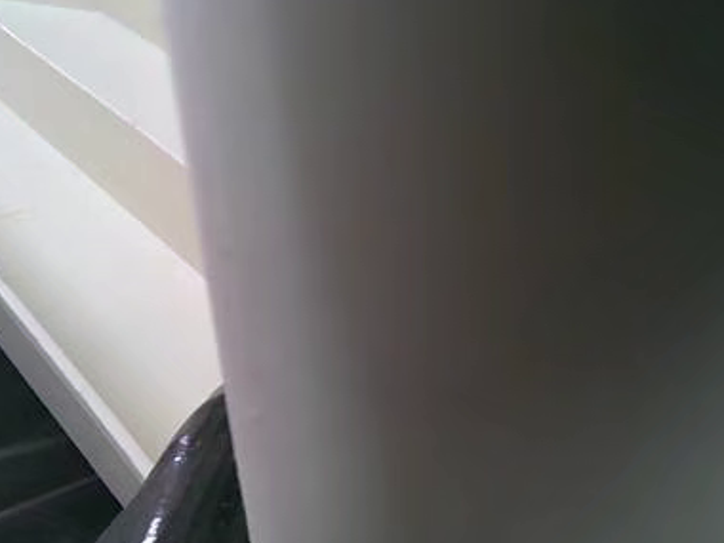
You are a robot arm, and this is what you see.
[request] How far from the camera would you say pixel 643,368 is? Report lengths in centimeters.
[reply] ~4.9 cm
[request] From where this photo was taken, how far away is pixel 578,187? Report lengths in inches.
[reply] ~1.7 in
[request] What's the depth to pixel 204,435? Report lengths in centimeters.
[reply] ~6.9 cm
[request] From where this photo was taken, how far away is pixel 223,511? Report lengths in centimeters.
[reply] ~6.2 cm
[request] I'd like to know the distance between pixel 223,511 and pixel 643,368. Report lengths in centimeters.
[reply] ~3.5 cm
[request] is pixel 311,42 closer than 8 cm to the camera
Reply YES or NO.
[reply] YES
